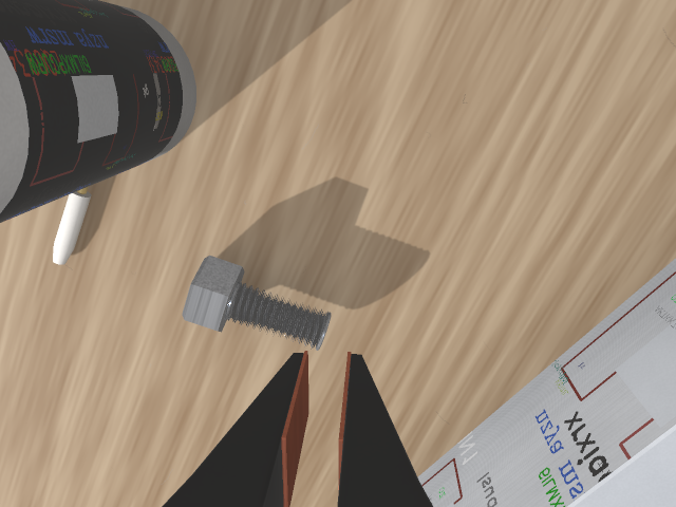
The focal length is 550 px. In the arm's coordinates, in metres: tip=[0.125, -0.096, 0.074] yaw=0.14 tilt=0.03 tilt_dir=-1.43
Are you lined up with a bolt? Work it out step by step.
Bolt: pixel (232, 300)
Going straight down, the gripper lands at: (346, 260)
Gap right in the picture ~ -0.040 m
Gap up in the picture ~ -0.010 m
Picture right, in the arm's axes = (cos(yaw), sin(yaw)) = (cos(0.14), sin(0.14)) = (0.990, 0.140)
Picture up, in the arm's axes = (-sin(yaw), cos(yaw)) = (-0.140, 0.990)
Move = gap right * picture right + gap up * picture up = -0.040 * (0.990, 0.140) + (-0.010) * (-0.140, 0.990) = (-0.038, -0.016) m
Goal = tip + move = (0.125, -0.096) + (-0.038, -0.016) = (0.087, -0.112) m
Length of the move = sqrt((-0.038)**2 + (-0.016)**2) = 0.041 m
Lined up (within 0.02 m)? 0.041 >= 0.02, so no
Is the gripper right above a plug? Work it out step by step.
Plug: pixel (70, 225)
Going straight down, the gripper lands at: (346, 260)
Gap right in the picture ~ -0.102 m
Gap up in the picture ~ 0.014 m
Picture right, in the arm's axes = (cos(yaw), sin(yaw)) = (cos(0.14), sin(0.14)) = (0.990, 0.140)
Picture up, in the arm's axes = (-sin(yaw), cos(yaw)) = (-0.140, 0.990)
Move = gap right * picture right + gap up * picture up = -0.102 * (0.990, 0.140) + 0.014 * (-0.140, 0.990) = (-0.103, 0.000) m
Goal = tip + move = (0.125, -0.096) + (-0.103, 0.000) = (0.022, -0.096) m
Length of the move = sqrt((-0.103)**2 + 0.000**2) = 0.103 m
Lined up (within 0.02 m)? 0.103 >= 0.02, so no
